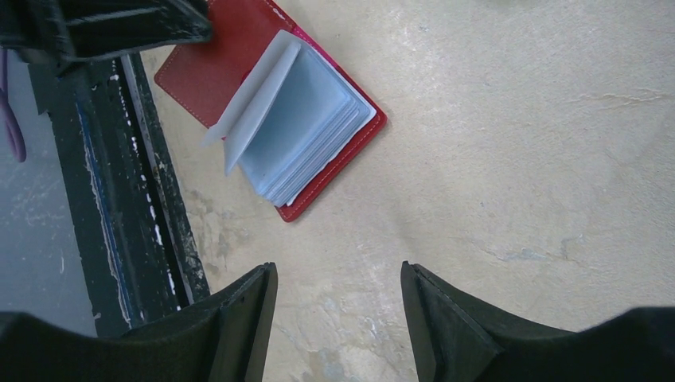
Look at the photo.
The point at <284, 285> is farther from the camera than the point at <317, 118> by 36 mm.
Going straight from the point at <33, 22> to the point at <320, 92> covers 149 mm.
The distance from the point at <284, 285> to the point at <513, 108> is 195 mm.
